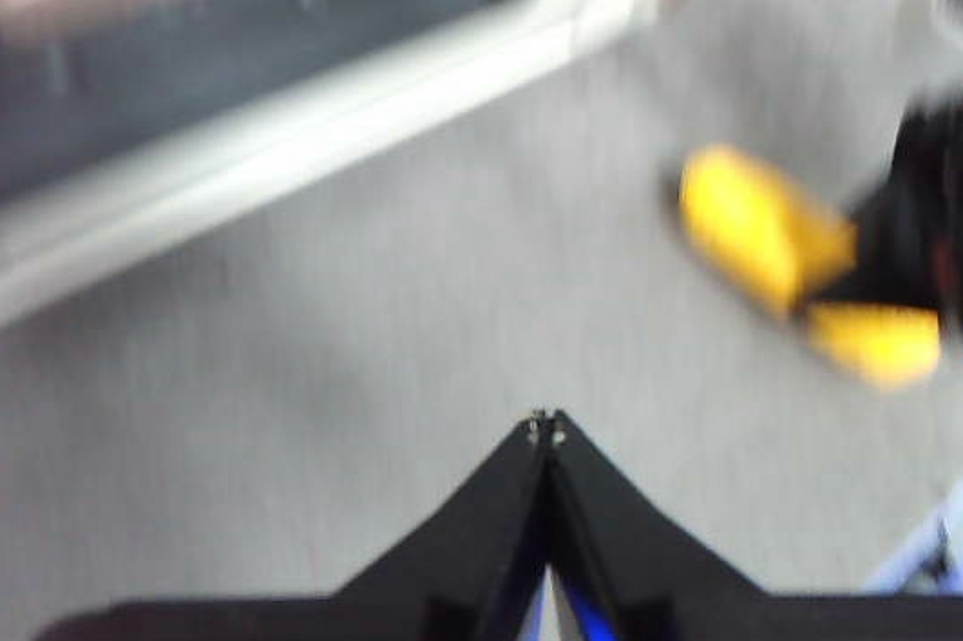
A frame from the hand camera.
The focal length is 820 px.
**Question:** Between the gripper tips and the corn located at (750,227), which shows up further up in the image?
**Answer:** In the image, the corn located at (750,227) appears further up.

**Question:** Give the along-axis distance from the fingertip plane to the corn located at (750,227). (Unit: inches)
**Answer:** Something like 9.9 inches.

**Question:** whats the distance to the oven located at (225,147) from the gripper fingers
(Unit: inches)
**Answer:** Close to 8.0 inches.

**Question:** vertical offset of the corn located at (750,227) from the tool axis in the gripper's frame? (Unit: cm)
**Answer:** Move the gripper 4.1 centimetres down.

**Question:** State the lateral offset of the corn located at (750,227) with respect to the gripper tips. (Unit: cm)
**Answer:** Looks like 9.2 centimetres to the right.

